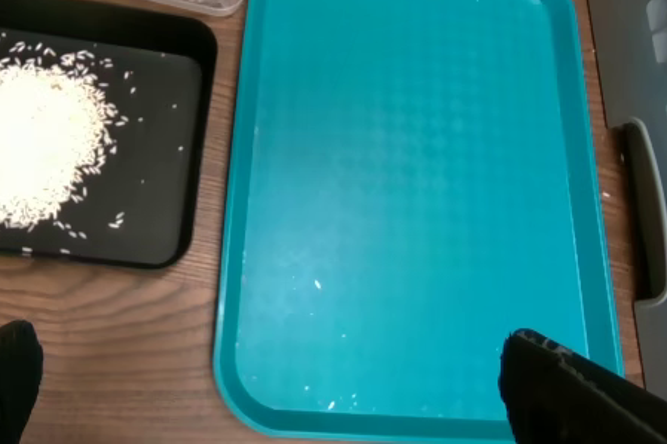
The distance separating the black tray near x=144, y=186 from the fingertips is 27 cm.
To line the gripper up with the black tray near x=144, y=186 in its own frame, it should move 9 cm to the left and 9 cm down.
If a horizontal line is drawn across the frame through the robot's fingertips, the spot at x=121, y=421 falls below it.
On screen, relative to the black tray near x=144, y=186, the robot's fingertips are lower.
